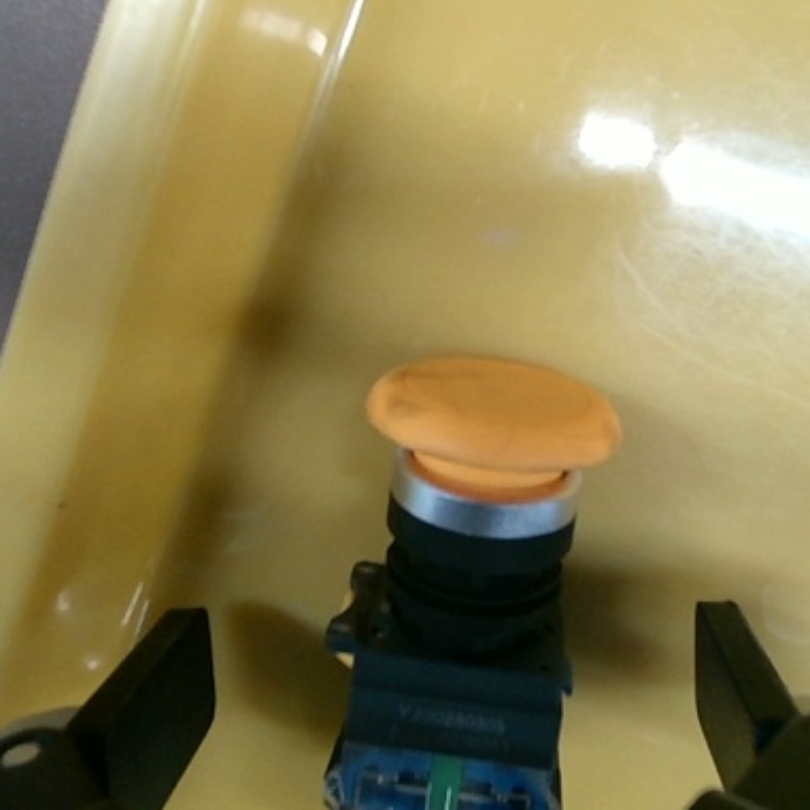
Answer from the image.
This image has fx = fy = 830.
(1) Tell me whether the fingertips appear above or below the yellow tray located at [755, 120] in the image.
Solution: Below.
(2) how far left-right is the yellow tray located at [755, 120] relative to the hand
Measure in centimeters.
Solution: 5 centimeters to the right.
